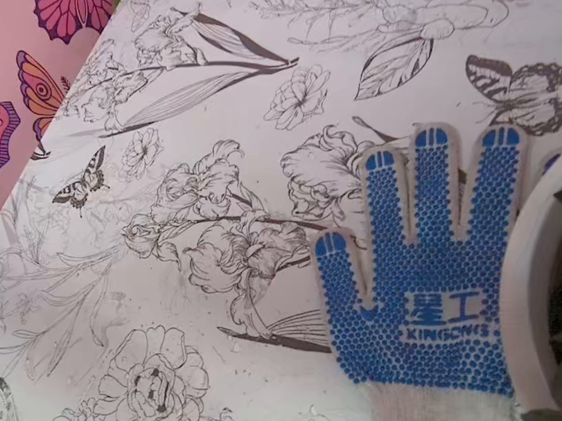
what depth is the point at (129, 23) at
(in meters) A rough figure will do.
0.63 m

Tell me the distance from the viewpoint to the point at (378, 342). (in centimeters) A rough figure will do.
32 cm

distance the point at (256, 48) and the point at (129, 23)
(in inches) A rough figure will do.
9 in

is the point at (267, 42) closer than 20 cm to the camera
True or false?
false

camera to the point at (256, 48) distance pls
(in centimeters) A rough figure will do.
50 cm

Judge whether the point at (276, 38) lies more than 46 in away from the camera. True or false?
false

